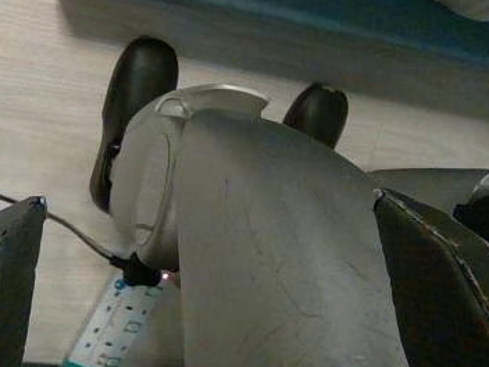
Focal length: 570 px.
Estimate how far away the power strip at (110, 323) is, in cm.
64.8
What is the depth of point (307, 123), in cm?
61.8
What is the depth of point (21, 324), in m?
0.099
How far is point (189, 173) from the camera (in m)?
0.238
